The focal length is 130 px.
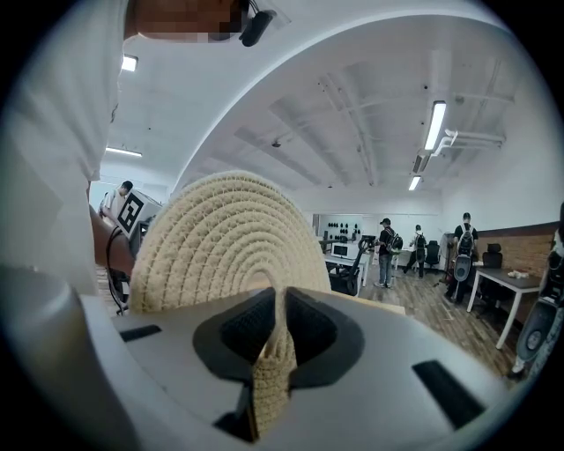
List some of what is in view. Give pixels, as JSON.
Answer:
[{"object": "lid", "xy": [227, 247]}]

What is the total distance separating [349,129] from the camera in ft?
7.995

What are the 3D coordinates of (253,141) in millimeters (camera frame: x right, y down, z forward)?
(-777, -2329, 3399)

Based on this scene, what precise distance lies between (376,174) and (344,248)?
363.3 cm

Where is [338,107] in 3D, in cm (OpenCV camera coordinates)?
(103.6, -207.9, 181.6)

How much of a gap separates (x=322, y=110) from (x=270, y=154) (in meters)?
2.243

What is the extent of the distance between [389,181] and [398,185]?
0.503 metres

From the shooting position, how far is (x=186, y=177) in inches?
101.30

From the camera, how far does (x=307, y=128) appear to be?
2.739 meters

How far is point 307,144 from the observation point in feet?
10.437

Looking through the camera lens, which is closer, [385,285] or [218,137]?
[218,137]

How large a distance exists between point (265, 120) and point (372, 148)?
2.740m

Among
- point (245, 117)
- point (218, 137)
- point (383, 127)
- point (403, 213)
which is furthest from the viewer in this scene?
point (403, 213)

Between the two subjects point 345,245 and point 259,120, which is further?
point 259,120

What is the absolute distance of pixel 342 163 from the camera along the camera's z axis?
13.374 feet

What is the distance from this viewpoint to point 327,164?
13.338ft

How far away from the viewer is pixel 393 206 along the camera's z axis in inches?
174.01

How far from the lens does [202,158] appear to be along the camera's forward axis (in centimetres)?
175.0
